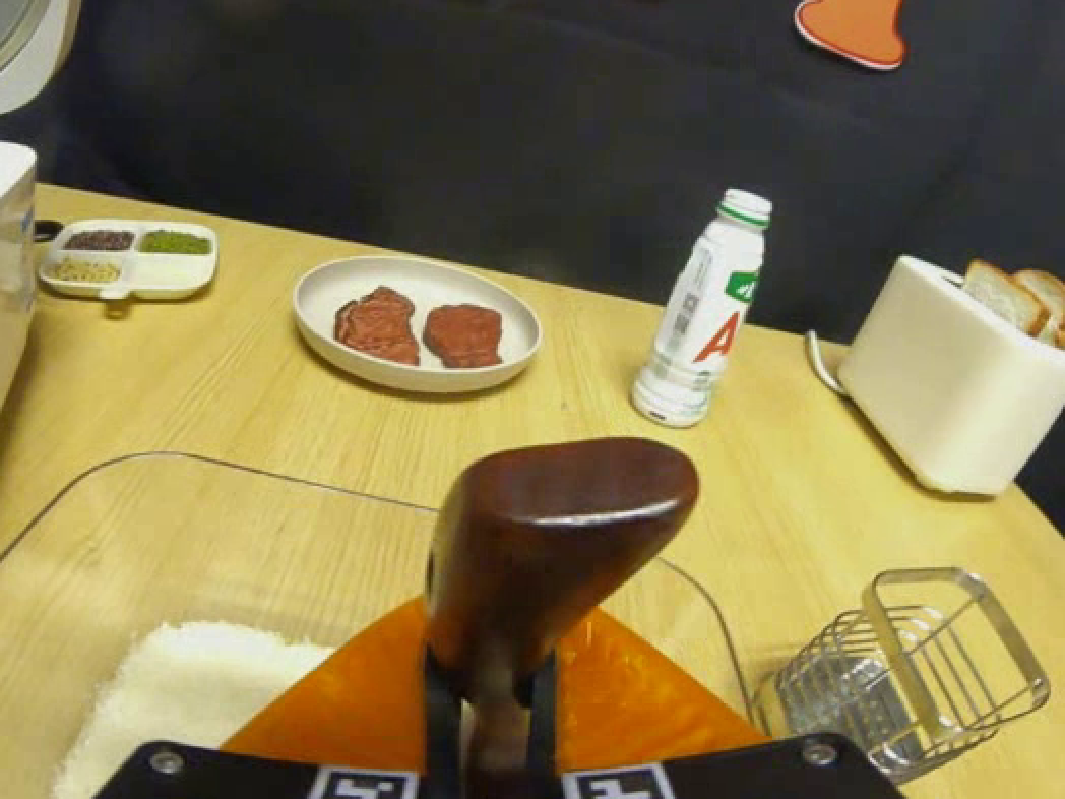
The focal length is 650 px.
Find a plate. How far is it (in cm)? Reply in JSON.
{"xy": [429, 283], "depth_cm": 62.7}
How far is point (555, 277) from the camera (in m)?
0.82
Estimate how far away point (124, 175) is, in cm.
81.0
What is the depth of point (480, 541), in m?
0.08
